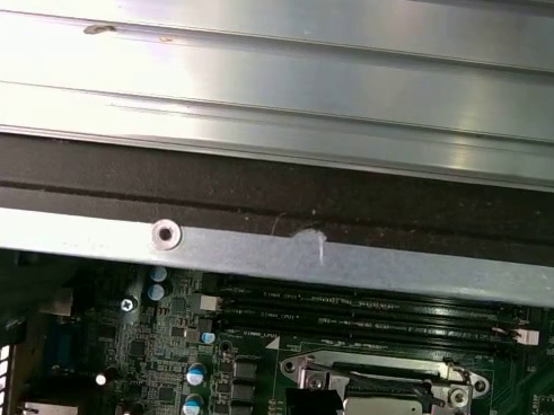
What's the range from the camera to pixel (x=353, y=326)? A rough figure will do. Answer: 22 cm, roughly.
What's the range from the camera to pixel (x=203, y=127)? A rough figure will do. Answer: 25 cm, roughly.
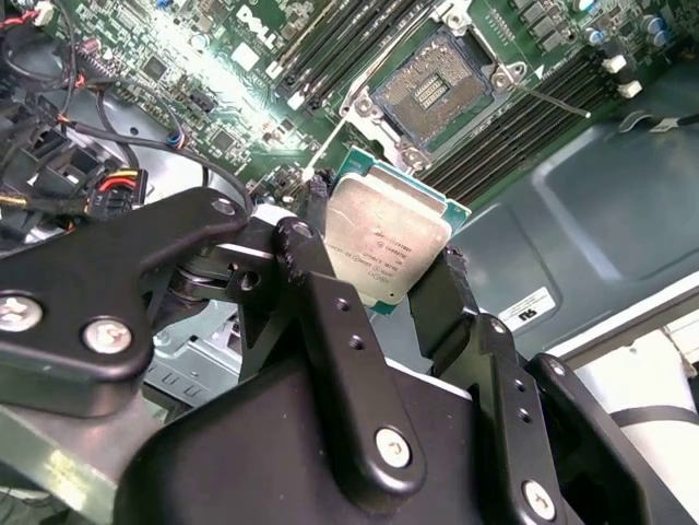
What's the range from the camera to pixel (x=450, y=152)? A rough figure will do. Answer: 30 cm, roughly.
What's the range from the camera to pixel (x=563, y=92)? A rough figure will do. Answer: 27 cm, roughly.
